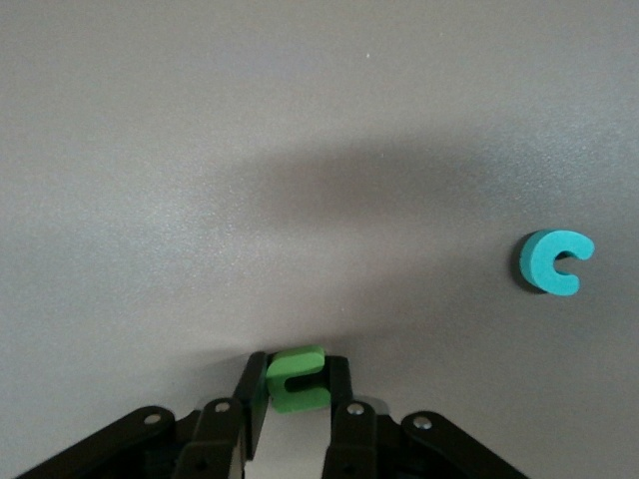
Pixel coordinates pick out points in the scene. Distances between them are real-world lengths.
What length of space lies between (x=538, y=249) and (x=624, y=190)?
0.140 feet

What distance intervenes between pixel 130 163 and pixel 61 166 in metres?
0.027

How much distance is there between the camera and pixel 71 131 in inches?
5.83

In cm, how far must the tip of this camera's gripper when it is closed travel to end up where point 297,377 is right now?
1.4

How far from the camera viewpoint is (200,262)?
15.3 centimetres

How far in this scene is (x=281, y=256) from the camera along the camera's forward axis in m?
0.152

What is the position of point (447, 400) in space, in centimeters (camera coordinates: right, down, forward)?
(5.1, 6.4, 15.7)

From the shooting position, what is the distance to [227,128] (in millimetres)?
147

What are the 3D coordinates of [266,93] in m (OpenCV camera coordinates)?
(-0.021, -0.057, 0.146)

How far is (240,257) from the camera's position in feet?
0.500

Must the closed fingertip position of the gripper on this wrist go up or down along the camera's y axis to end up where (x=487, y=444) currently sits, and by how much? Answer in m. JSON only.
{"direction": "down", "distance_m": 0.021}

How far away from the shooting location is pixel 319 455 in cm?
16.1

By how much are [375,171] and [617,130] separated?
0.304ft

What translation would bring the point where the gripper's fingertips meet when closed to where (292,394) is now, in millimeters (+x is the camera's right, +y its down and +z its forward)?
(-2, -3, -14)

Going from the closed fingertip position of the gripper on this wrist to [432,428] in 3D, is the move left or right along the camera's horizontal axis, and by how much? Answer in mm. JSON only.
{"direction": "right", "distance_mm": 41}

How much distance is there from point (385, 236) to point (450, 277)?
3.1 centimetres

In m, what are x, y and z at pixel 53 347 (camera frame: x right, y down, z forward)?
(-0.110, 0.043, 0.157)

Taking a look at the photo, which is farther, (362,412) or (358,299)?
(358,299)

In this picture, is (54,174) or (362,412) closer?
(362,412)

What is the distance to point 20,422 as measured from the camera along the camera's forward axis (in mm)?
160

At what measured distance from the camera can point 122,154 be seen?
0.149 meters

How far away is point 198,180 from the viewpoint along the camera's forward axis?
0.149 m

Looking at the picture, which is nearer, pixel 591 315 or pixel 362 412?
pixel 362 412

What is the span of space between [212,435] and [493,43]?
0.529ft

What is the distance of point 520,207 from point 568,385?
0.076m
